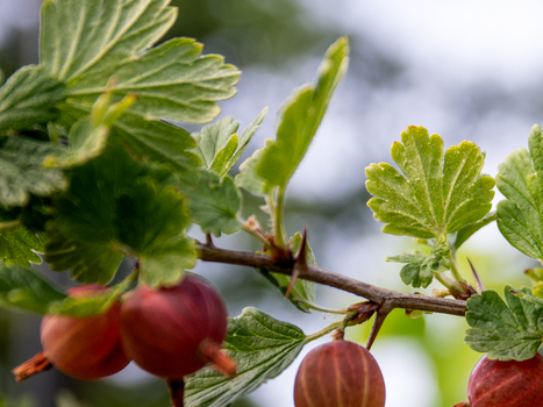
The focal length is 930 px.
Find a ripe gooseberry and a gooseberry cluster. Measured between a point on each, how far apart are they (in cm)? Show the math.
Ripe gooseberry: at (340, 398), depth ≈ 16.4 cm
Gooseberry cluster: at (138, 335), depth ≈ 15.0 cm
Difference in the image plane ≈ 3.4 cm
Depth difference = 16.4 − 15.0 = 1.4 cm
Straight-line distance = √(difference in the image plane² + depth difference²) = √(3.4² + 1.4²) = 3.7 cm
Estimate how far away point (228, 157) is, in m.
0.18
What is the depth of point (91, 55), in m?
0.17
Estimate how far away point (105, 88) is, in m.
0.17
